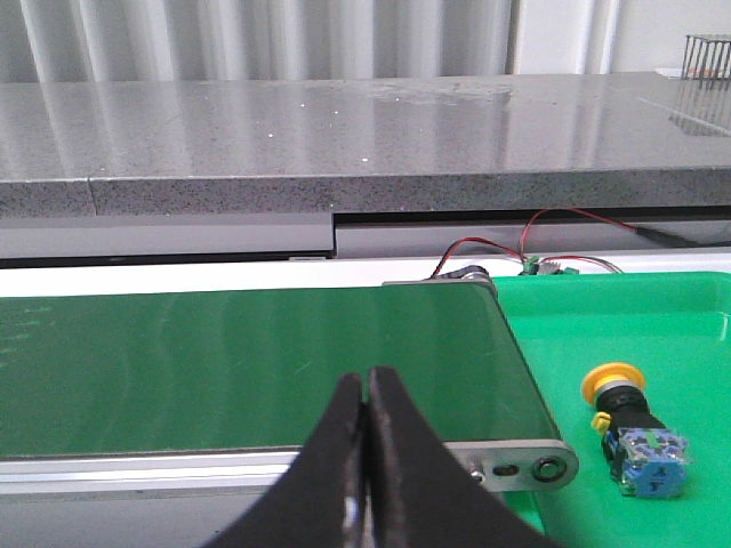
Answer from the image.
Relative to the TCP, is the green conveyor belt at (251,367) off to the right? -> no
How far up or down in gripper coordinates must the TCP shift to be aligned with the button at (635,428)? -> 0.128 m down
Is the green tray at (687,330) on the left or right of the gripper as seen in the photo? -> right
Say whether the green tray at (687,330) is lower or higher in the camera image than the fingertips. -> higher
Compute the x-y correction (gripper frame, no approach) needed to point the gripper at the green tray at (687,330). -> 0.255 m right, then 0.140 m down
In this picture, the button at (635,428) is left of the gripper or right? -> right
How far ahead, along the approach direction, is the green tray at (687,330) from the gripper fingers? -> 0.309 m
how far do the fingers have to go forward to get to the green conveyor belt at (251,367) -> 0.175 m
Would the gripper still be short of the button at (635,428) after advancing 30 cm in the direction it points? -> no
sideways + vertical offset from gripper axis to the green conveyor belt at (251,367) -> 0.066 m left, then 0.095 m down
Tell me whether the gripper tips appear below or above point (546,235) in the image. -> below
